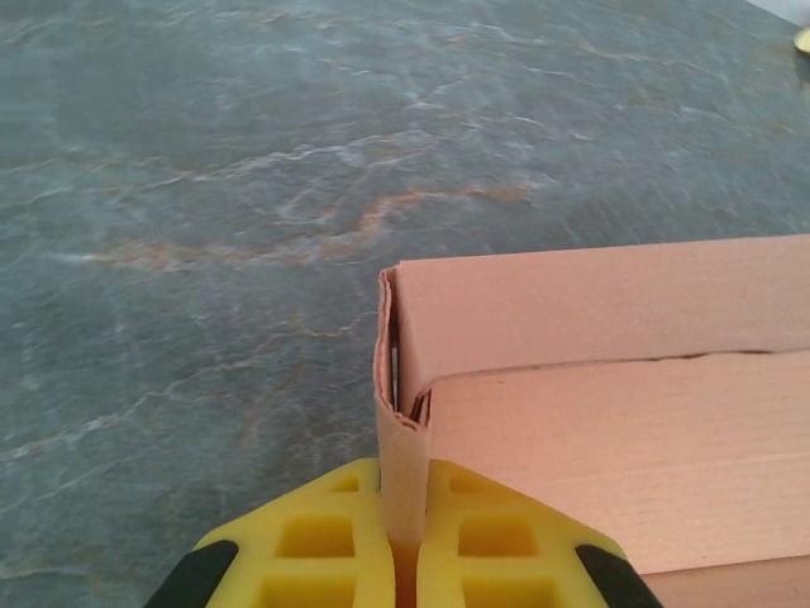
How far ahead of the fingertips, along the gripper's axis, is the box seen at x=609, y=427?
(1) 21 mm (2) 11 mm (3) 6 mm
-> (1) 21 mm
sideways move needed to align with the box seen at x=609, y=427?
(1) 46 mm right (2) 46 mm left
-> (1) 46 mm right
